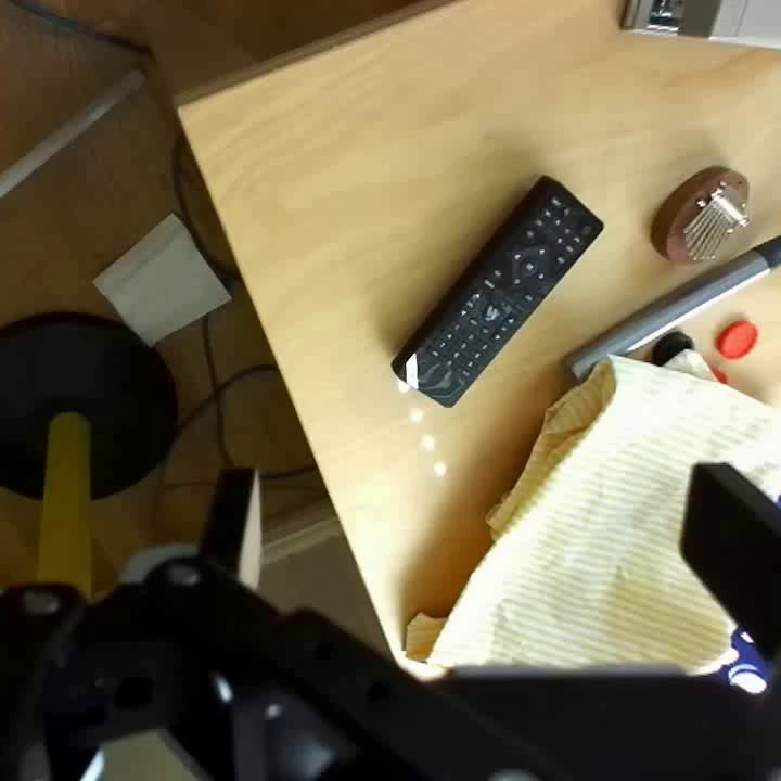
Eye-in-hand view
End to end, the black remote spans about 16cm.
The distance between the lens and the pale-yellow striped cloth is 70cm.
